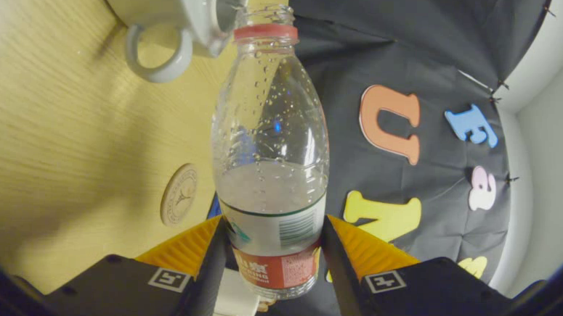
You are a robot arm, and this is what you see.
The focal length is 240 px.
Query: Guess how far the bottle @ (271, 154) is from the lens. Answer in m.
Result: 0.105m.
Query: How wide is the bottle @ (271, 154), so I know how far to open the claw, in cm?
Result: 5.6cm.
